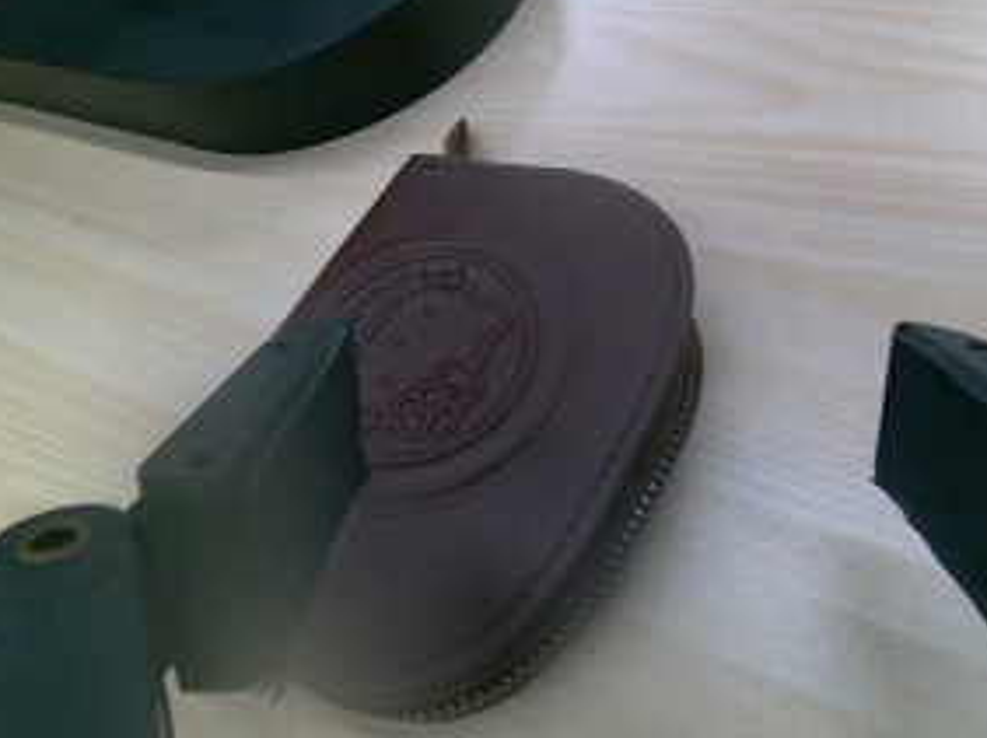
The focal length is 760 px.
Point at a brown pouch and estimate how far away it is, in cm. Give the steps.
Position in the image: (505, 278)
Edge pixels: (489, 164), (500, 692)
Span in the image = √((500 − 489)² + (692 − 164)²) = 528 px
Real span ≈ 10.6 cm
Distance from the camera = focal length × real span ÷ span in the image = 760 × 10.6 ÷ 528 = 15.3 cm
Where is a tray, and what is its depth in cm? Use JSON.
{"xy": [229, 26], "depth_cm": 27.9}
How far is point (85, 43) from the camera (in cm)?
30.3
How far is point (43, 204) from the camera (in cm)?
25.1
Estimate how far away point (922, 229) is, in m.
0.164
